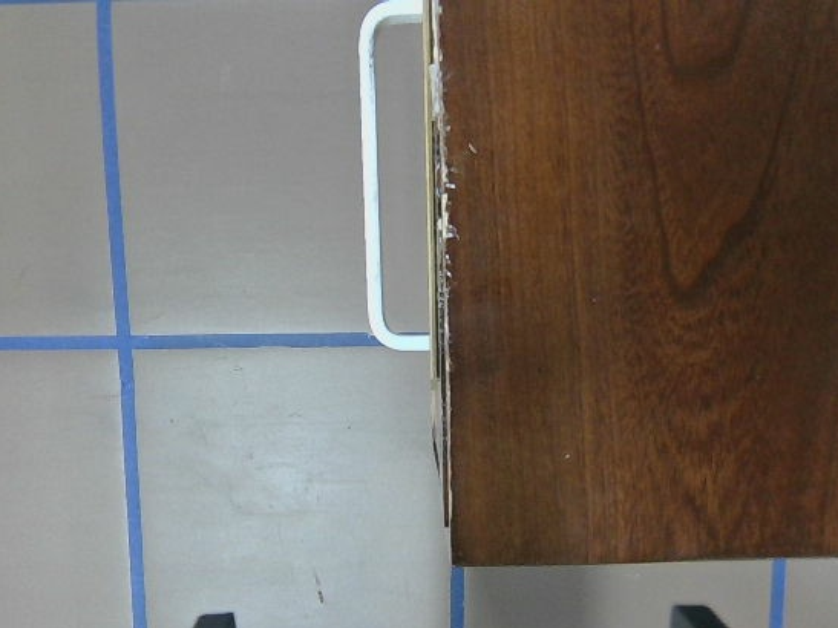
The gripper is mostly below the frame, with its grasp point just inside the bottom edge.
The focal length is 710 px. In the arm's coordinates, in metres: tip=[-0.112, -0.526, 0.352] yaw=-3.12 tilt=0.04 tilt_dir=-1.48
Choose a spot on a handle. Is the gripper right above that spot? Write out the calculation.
Handle: pixel (394, 340)
Where the gripper would land: (415, 412)
Error right in the image ≈ -0.013 m
Error up in the image ≈ 0.058 m
Image right, in the arm's axes = (cos(yaw), sin(yaw)) = (cos(-3.12), sin(-3.12)) = (-1.000, -0.022)
Image up, in the arm's axes = (-sin(yaw), cos(yaw)) = (0.022, -1.000)
Move = error right * image right + error up * image up = -0.013 * (-1.000, -0.022) + 0.058 * (0.022, -1.000) = (0.014, -0.058) m
Goal = tip + move = (-0.112, -0.526) + (0.014, -0.058) = (-0.098, -0.584) m
Distance to move = sqrt(0.014^2 + (-0.058)^2) = 0.060 m
Lined up (within 0.02 m)? 0.060 >= 0.02, so no
